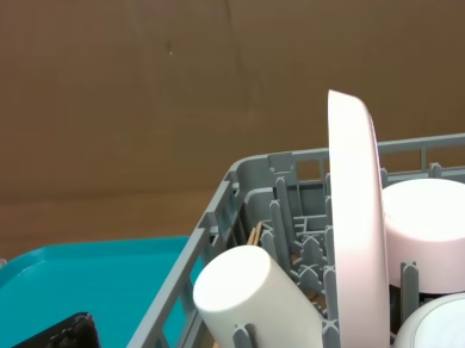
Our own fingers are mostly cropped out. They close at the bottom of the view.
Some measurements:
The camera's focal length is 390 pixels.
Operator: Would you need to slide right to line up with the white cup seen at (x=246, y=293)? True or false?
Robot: False
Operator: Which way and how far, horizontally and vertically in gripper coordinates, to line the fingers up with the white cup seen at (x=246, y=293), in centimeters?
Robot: Left by 2.2 cm / down by 8.2 cm
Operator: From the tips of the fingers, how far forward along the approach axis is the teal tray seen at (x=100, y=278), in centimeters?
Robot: 30.5 cm
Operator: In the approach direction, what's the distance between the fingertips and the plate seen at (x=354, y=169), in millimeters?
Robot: 88 mm
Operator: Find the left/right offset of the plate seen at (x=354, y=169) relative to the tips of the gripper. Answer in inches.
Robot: Right by 1.3 in
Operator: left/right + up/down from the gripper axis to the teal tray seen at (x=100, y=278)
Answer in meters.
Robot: Left by 0.219 m / down by 0.215 m
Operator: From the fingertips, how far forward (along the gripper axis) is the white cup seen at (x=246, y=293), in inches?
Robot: 4.5 in
